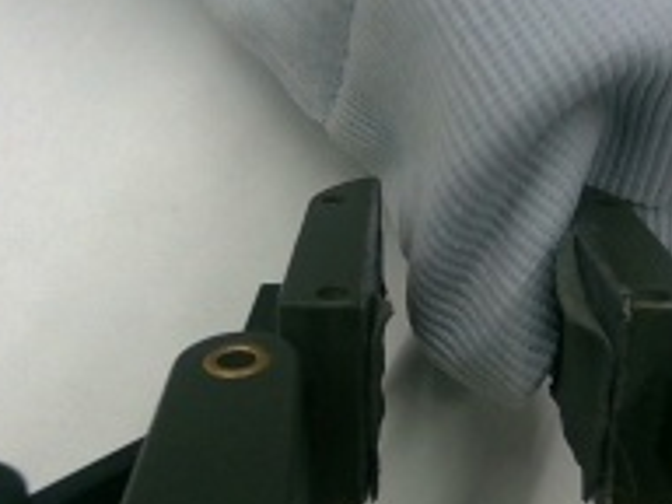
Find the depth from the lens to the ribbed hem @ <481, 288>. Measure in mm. 95 mm, roughly.
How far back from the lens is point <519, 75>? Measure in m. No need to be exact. Roughly 0.09 m.
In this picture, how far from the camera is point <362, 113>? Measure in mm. Roughly 108 mm from the viewpoint.
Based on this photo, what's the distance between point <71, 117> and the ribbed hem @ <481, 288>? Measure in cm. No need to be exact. Somewhere around 9 cm.
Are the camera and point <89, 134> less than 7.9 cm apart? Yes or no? no
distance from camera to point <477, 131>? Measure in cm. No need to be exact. About 9 cm from the camera.
